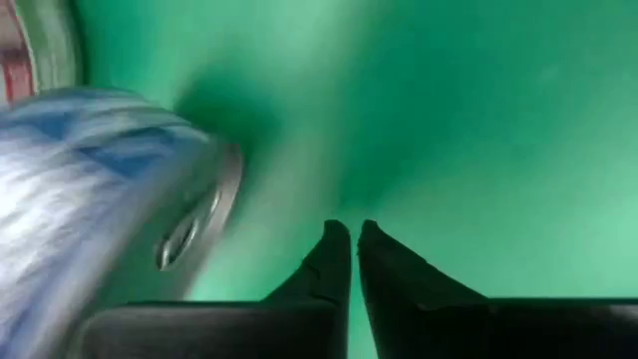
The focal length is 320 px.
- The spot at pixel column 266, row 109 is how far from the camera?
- About 4.2 in
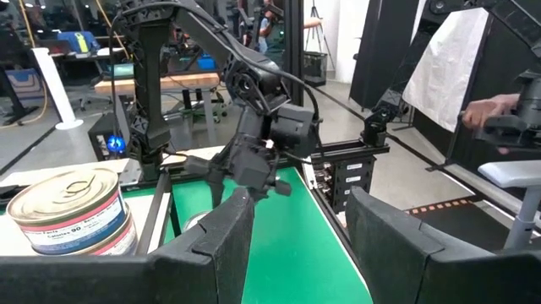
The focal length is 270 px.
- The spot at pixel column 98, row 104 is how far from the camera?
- About 151.1 in
